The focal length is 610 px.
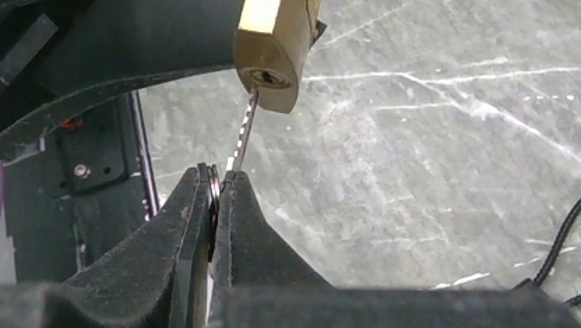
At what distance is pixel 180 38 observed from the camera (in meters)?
0.196

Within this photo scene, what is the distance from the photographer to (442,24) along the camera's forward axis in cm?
49.6

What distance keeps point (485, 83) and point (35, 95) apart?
363 mm

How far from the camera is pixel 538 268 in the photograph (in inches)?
16.68

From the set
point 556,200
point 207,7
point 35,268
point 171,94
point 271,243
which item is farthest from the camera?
point 171,94

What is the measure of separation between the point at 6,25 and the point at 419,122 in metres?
0.340

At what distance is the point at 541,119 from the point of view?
45.6cm

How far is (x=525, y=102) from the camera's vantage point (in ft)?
1.517

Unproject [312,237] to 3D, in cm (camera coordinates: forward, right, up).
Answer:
(45.7, 1.5, -5.4)

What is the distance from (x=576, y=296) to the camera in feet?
1.339

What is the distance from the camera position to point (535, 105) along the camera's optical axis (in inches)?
18.11

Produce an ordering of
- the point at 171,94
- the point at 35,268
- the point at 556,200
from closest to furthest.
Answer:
1. the point at 556,200
2. the point at 35,268
3. the point at 171,94

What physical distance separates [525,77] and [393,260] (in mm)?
172

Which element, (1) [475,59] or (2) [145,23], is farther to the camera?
(1) [475,59]

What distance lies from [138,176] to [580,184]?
0.330 metres

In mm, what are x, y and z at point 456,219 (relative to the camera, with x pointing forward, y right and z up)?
(443, 116, -38)

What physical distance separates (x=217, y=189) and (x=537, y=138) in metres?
0.377

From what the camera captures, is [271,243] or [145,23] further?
[145,23]

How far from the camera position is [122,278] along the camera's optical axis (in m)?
0.081

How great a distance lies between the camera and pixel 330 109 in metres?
0.488

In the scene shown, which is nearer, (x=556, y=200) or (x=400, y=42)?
(x=556, y=200)

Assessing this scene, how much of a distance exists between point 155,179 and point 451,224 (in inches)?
9.12

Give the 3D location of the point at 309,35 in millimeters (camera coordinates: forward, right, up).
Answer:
(163, 5, 35)
